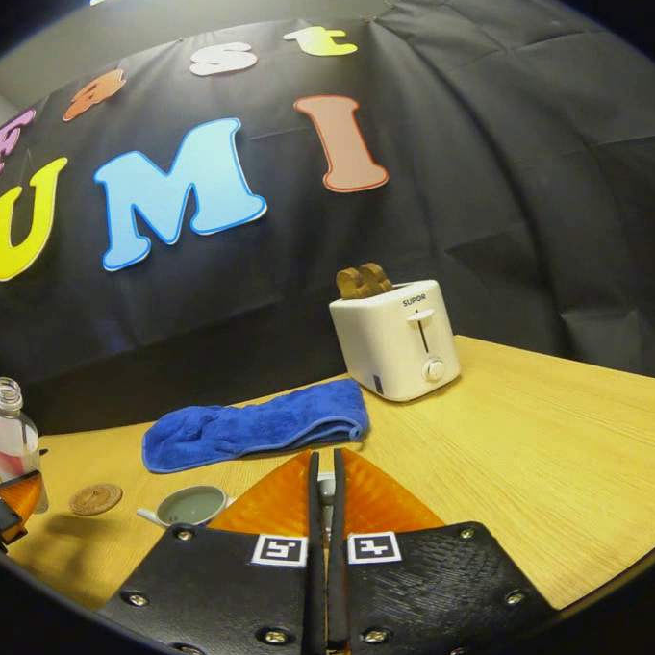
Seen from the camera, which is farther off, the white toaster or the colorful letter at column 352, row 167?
the colorful letter
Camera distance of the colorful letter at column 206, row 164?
roughly 22.6 inches
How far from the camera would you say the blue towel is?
roughly 15.1 inches
